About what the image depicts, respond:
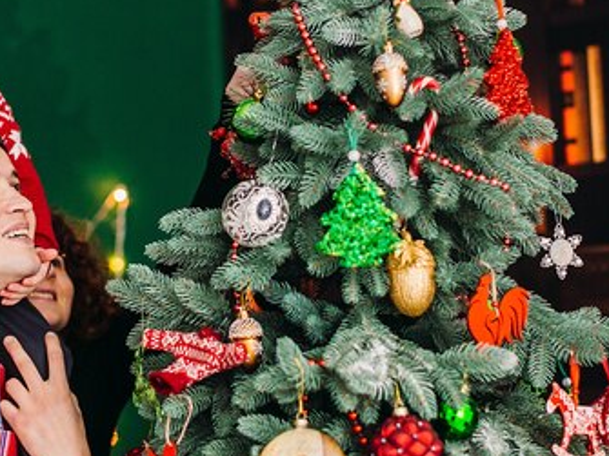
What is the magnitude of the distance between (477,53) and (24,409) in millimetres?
830

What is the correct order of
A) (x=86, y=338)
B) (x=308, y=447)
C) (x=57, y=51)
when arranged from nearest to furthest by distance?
1. (x=308, y=447)
2. (x=86, y=338)
3. (x=57, y=51)

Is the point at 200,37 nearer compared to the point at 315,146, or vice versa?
the point at 315,146

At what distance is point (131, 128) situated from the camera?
10.2 feet

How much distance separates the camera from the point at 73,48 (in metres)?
2.99

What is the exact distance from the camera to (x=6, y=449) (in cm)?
170

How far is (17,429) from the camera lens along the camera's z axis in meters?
1.69

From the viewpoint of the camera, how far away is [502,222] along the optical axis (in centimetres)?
148

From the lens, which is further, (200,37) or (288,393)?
(200,37)

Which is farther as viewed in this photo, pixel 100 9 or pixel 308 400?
pixel 100 9

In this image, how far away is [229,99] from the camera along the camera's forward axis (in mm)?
1818

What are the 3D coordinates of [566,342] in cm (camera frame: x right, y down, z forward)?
(33, 15, 152)

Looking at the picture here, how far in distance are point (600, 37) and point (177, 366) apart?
1.85 m

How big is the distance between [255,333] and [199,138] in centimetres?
193

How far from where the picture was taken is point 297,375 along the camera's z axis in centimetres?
135

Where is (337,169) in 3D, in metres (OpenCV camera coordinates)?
(0.04, -0.07, 1.45)

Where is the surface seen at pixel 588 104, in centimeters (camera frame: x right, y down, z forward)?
(67, -30, 282)

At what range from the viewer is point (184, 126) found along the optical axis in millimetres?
3267

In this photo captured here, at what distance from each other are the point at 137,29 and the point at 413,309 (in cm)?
196

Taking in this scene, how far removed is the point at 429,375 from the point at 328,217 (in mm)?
220

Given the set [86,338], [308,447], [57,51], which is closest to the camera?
[308,447]

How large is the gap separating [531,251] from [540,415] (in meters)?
0.22

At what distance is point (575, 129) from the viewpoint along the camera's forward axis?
112 inches
